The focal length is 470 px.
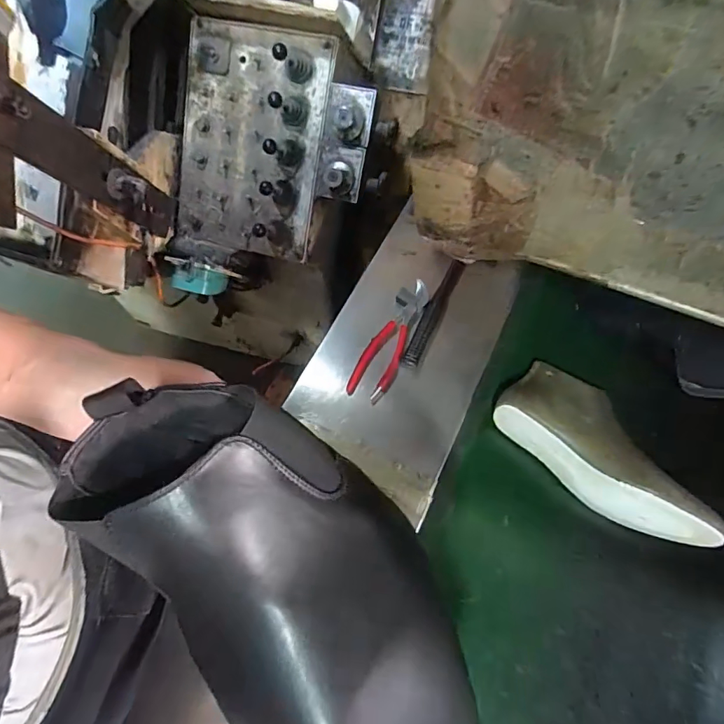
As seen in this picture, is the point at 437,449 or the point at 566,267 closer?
the point at 566,267

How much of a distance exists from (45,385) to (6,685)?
18.9 centimetres

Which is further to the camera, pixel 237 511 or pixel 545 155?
pixel 237 511

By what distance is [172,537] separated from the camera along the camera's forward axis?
9.06 inches

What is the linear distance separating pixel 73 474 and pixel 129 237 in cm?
60.1

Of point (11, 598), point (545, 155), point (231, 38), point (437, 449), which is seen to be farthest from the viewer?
point (231, 38)

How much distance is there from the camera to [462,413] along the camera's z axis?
66.1cm

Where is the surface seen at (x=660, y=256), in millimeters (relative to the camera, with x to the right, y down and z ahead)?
(146, -51, 229)

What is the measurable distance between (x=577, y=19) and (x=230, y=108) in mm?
734

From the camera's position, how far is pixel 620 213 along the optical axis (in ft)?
0.714

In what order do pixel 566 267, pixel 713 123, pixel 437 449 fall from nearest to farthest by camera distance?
1. pixel 713 123
2. pixel 566 267
3. pixel 437 449

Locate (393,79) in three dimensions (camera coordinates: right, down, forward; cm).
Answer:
(6.2, -56.6, 94.2)

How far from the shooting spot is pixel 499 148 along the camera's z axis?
219 mm

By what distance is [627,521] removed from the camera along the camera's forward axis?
0.546 metres

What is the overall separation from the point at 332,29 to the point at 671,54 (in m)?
0.679

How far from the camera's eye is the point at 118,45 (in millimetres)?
654

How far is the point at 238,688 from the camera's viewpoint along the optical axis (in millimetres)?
249

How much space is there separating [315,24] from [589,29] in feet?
2.210

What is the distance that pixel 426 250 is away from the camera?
732 mm

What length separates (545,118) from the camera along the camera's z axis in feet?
0.647

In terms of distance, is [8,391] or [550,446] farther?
[550,446]

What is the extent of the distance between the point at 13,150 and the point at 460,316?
0.566 metres

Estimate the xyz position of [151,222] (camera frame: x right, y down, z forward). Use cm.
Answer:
(-34.0, -22.5, 75.9)
